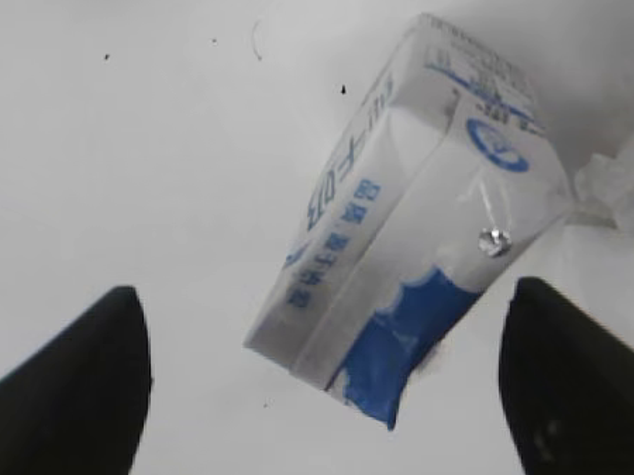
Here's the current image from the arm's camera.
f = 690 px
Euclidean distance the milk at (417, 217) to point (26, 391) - 7 cm
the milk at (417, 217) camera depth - 13 cm
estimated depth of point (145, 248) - 27 cm
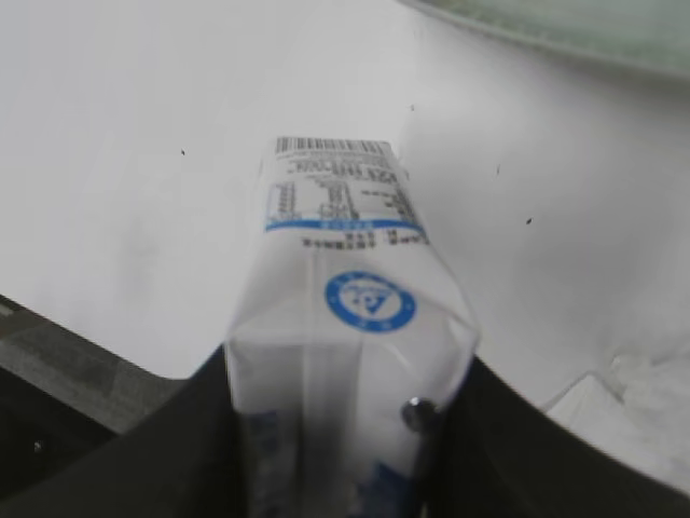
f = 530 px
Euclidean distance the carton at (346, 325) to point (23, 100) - 36 cm
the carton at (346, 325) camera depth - 7 cm
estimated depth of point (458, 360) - 8 cm
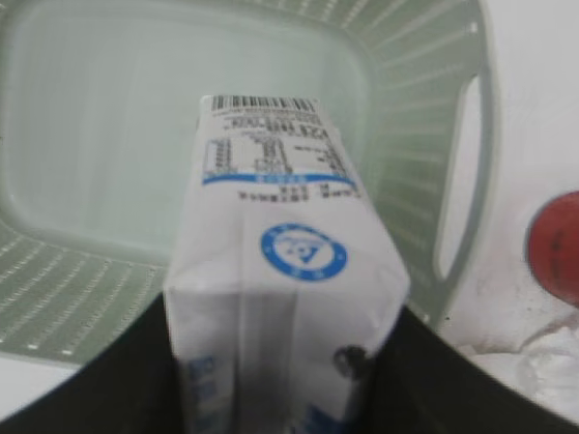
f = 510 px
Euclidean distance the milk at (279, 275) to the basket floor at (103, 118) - 20 cm
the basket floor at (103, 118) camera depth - 24 cm
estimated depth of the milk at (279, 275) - 7 cm
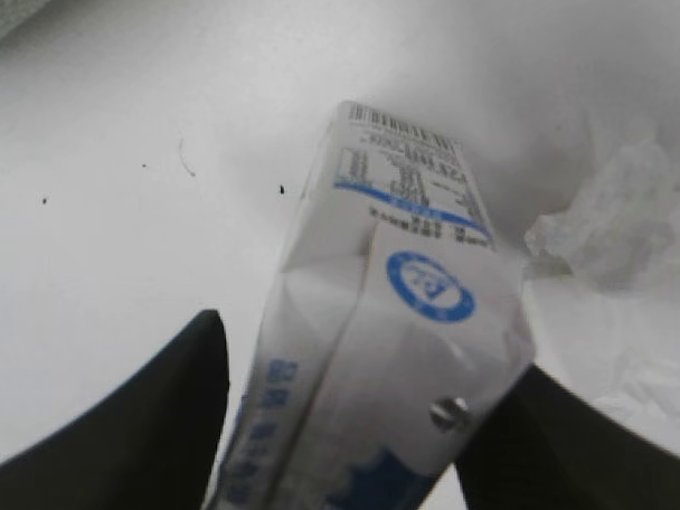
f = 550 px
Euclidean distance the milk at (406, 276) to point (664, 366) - 14 cm
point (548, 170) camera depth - 17 cm
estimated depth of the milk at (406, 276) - 8 cm
